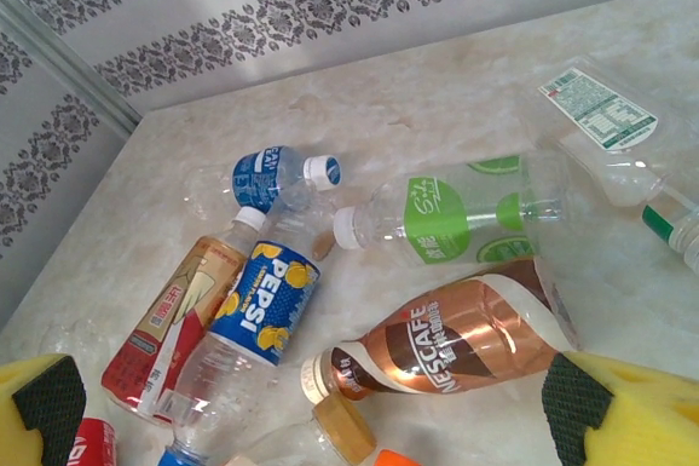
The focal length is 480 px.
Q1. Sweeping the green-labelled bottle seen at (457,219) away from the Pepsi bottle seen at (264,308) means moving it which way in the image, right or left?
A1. right

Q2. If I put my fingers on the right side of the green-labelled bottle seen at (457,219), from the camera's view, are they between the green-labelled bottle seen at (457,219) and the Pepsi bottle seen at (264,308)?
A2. no

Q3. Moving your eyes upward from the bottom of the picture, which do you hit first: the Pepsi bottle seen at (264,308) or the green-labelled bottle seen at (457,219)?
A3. the Pepsi bottle

